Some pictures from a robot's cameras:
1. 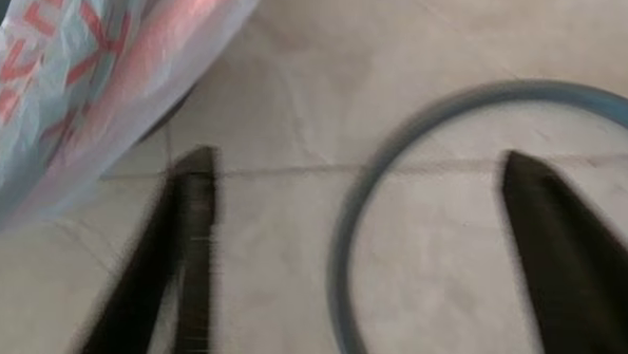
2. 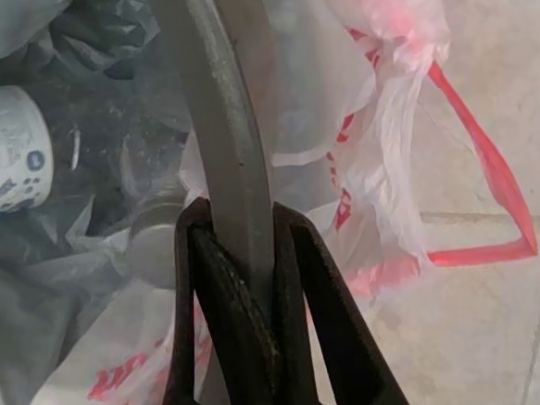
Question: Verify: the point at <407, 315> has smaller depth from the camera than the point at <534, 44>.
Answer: Nope.

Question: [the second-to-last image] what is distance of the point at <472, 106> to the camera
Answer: 16.9 inches.

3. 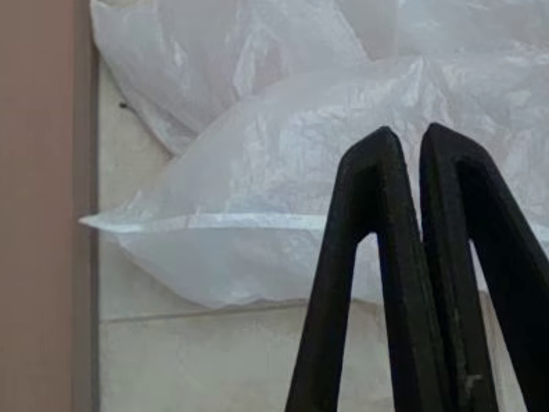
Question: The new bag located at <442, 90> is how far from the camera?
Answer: 24.8 inches.

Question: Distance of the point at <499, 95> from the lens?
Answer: 24.5 inches.

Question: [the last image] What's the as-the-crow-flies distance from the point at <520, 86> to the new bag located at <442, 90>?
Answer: 2.1 inches.

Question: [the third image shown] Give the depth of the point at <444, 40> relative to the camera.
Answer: 26.9 inches.

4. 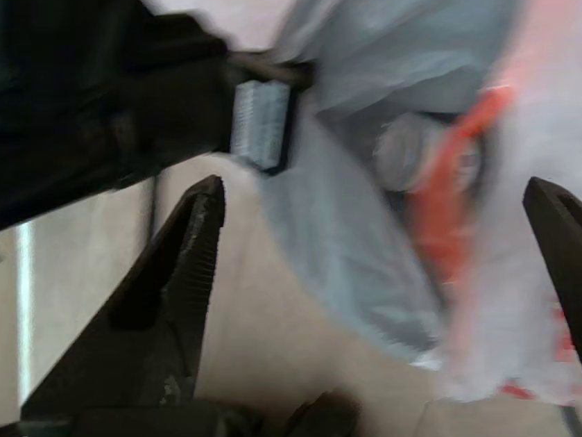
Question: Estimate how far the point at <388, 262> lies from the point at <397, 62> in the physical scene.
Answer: 4.8 inches.

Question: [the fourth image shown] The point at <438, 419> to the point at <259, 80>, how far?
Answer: 19.3 inches.

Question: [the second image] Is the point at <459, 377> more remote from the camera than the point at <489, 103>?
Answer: Yep.

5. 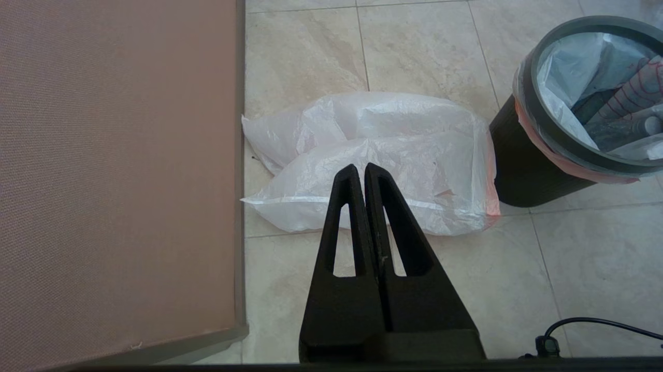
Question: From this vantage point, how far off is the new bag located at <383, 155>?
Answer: 24.9 inches.

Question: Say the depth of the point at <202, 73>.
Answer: 23.7 inches.

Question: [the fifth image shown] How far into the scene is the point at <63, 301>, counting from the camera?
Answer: 11.2 inches.

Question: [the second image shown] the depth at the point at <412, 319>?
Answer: 19.2 inches.

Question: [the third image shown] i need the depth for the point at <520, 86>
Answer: 24.5 inches.

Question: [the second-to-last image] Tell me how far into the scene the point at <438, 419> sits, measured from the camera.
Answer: 21.1 inches.

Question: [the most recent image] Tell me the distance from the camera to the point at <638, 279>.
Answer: 26.8 inches.

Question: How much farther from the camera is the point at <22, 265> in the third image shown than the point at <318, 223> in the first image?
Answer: 5.3 inches.

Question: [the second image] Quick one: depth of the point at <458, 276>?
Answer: 18.7 inches.

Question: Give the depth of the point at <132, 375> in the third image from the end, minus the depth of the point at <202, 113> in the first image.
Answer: 9.4 inches.

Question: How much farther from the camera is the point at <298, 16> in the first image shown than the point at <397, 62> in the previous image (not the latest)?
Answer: 6.9 inches.

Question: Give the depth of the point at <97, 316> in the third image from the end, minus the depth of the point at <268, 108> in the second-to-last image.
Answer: 18.7 inches.

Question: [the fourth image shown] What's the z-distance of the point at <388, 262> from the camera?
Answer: 10.5 inches.

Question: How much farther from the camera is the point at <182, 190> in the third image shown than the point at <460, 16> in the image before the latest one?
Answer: 15.0 inches.

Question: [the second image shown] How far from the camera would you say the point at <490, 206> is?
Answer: 18.0 inches.

